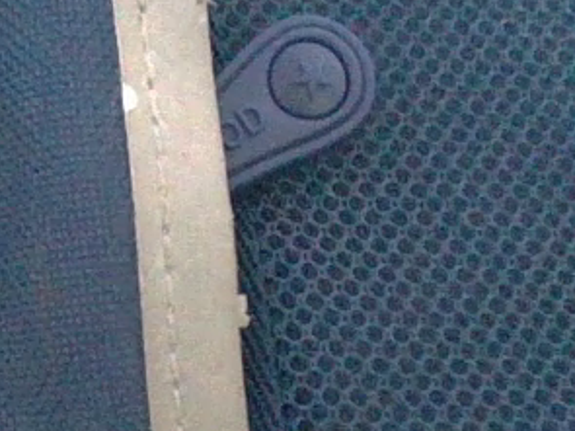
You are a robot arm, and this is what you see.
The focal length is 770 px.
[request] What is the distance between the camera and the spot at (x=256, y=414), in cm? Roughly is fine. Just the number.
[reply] 7
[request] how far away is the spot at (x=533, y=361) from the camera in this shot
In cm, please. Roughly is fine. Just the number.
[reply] 8
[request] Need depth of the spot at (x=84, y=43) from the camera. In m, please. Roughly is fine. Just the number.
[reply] 0.08
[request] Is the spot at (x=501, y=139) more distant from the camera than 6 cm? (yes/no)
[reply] yes
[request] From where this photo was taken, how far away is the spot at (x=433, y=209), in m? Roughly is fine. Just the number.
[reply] 0.09
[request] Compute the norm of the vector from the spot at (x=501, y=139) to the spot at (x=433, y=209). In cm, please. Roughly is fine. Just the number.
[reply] 1
